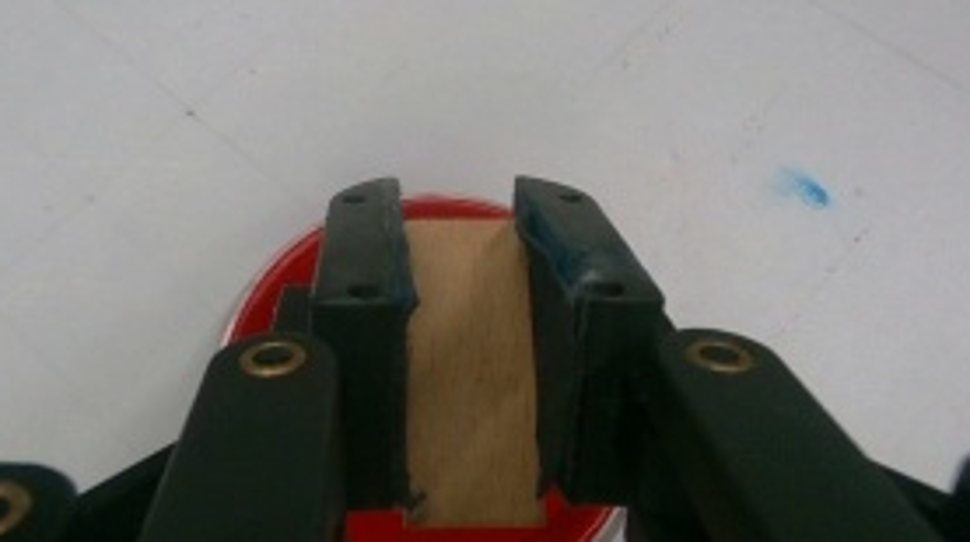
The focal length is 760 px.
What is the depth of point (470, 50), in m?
0.180
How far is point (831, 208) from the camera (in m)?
0.163
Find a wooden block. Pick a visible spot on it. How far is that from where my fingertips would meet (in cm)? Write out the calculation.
Where the fingertips would meet: at (450, 261), depth ≈ 10.8 cm
Wooden block: at (470, 382), depth ≈ 9.6 cm
Forward = object depth - fingertip depth = 9.6 - 10.8 = -1.2 cm
Right of the fingertips ≈ 0.2 cm
Down from the fingertips ≈ 1.6 cm
Distance = √(forward² + right² + down²) = √((-1.2)² + 0.2² + 1.6²) = 2.0 cm
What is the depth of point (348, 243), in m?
0.094
